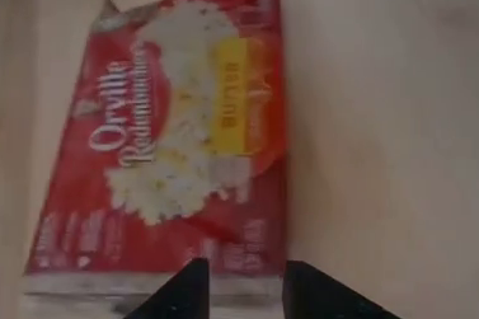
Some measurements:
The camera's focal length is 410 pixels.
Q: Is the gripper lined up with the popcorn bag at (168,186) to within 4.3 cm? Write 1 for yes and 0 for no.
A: 1
